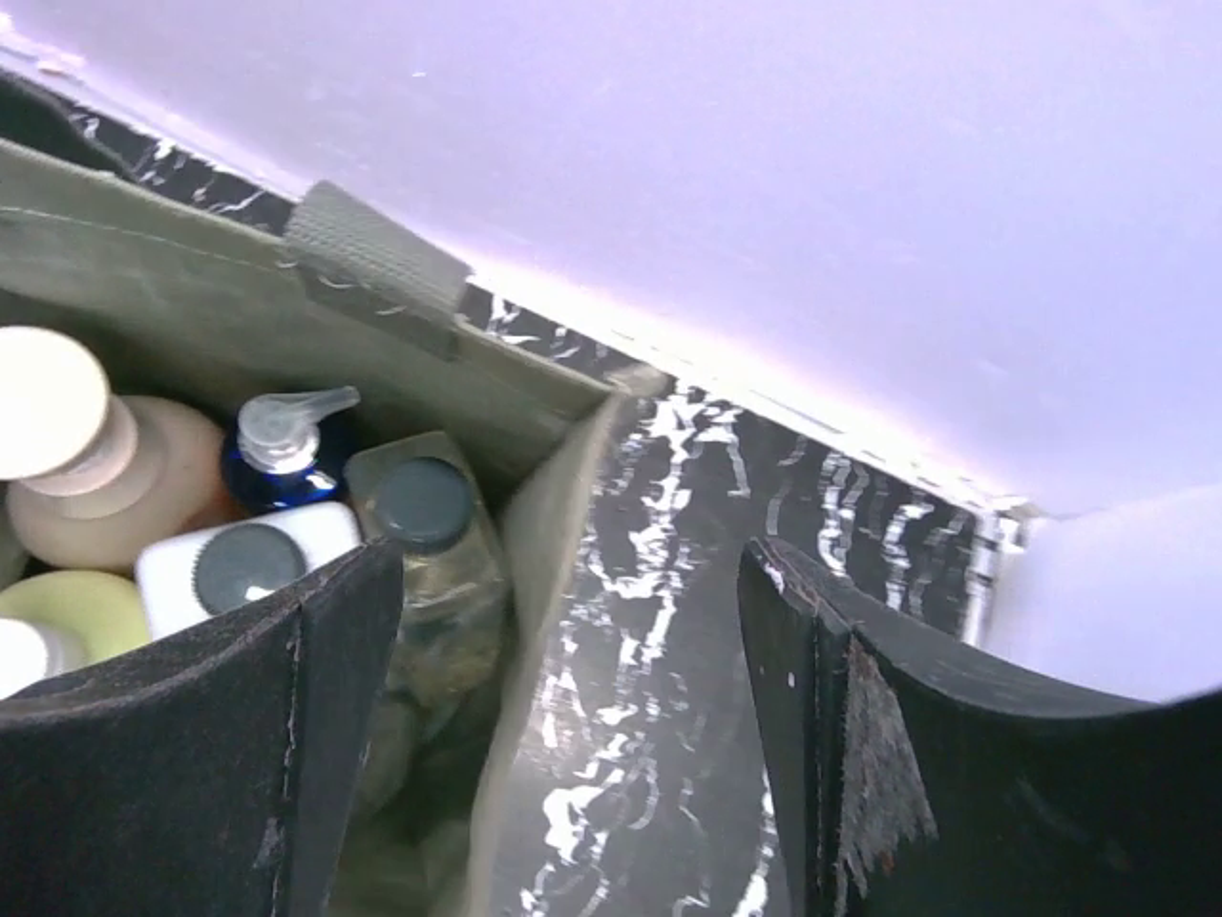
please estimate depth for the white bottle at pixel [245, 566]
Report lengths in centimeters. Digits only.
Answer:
25.1
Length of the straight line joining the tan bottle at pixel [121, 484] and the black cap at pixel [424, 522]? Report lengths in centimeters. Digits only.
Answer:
11.0
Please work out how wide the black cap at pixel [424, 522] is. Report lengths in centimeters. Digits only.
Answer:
3.6
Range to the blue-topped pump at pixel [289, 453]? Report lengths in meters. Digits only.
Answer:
0.278
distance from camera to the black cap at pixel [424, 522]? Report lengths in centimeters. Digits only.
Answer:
27.9
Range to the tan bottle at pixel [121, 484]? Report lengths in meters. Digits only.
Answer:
0.269
